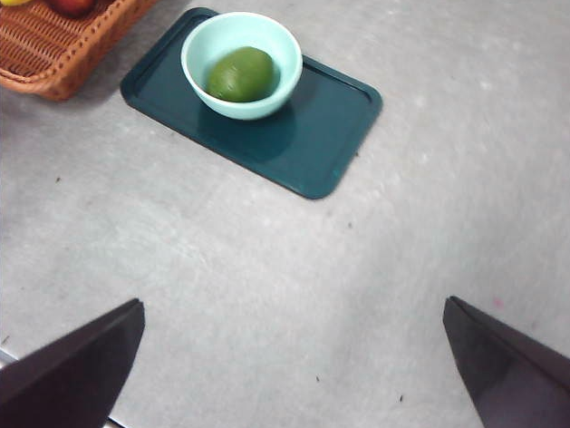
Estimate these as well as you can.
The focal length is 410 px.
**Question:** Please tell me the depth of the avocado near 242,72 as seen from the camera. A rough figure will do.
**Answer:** The depth is 41 cm.

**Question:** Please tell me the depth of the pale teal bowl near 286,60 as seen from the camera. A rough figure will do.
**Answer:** The depth is 44 cm.

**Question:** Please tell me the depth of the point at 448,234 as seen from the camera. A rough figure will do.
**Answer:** The depth is 42 cm.

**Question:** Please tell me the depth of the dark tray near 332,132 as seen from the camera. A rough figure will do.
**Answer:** The depth is 46 cm.

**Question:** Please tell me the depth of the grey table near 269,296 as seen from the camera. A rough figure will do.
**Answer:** The depth is 39 cm.

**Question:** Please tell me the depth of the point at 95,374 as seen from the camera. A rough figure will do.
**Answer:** The depth is 10 cm.

